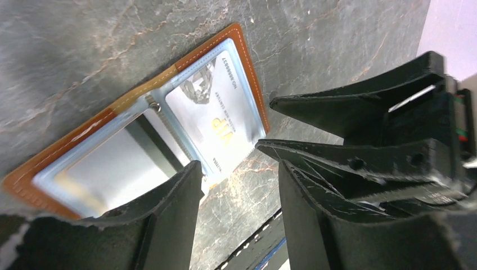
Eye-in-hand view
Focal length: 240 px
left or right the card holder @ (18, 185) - left
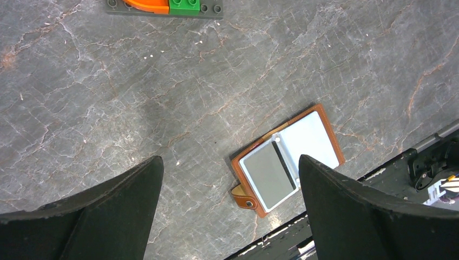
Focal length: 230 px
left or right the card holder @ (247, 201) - right
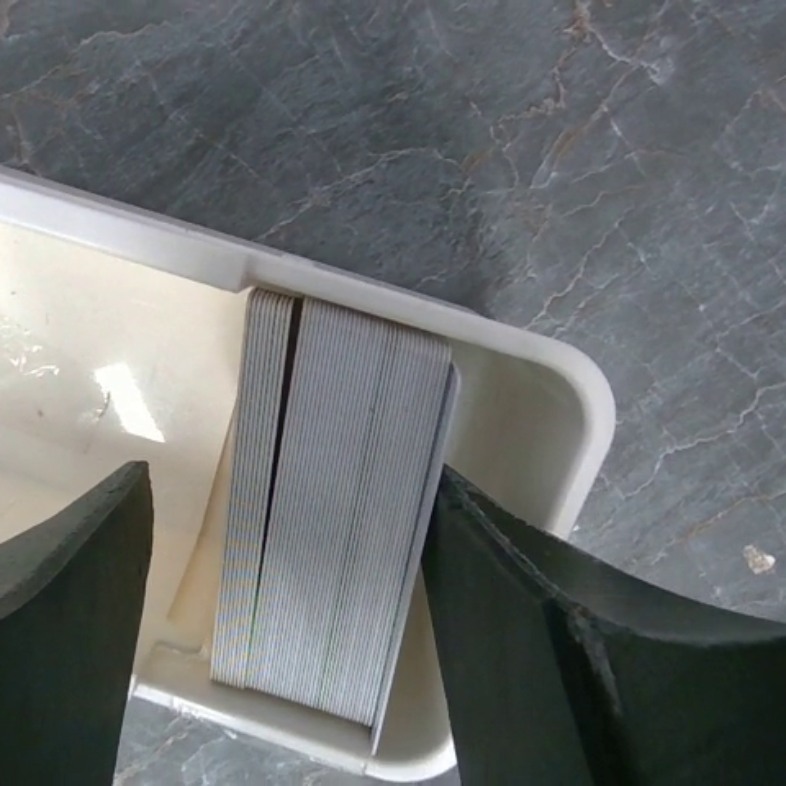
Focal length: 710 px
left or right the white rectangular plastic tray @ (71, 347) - left
